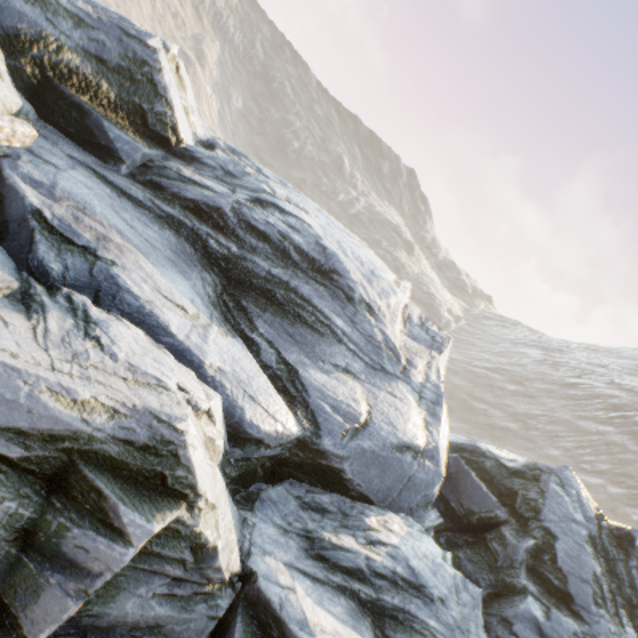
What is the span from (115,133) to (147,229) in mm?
3813

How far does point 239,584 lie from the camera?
9410mm

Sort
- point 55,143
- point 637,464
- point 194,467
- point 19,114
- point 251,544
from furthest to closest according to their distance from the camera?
point 637,464 > point 55,143 > point 19,114 > point 251,544 > point 194,467

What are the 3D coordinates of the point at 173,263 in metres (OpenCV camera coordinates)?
(-3.90, -1.45, 13.37)

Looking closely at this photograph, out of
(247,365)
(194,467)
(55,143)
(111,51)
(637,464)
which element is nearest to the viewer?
(194,467)

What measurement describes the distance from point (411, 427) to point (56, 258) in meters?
10.2

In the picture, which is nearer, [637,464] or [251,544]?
[251,544]

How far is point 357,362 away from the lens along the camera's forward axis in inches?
611

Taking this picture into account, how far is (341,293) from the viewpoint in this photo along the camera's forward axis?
16744 millimetres

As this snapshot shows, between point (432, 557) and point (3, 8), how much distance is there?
18183 mm

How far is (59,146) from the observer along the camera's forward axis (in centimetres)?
1441

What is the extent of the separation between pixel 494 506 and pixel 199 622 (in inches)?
477

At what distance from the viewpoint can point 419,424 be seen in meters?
15.1

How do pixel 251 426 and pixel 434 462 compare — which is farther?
pixel 434 462

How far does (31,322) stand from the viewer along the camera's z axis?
24.3 feet

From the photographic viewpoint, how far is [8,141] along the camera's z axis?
12.0m

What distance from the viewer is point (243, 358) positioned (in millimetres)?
12091

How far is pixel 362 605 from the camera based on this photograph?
1053 centimetres

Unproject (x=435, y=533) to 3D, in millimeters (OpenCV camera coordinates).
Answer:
(4026, 7600, 18025)

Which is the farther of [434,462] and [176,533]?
[434,462]

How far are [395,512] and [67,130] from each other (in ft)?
48.3

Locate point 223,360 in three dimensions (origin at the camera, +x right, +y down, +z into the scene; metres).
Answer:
(-2.18, 0.95, 11.18)

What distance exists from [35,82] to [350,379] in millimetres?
12620
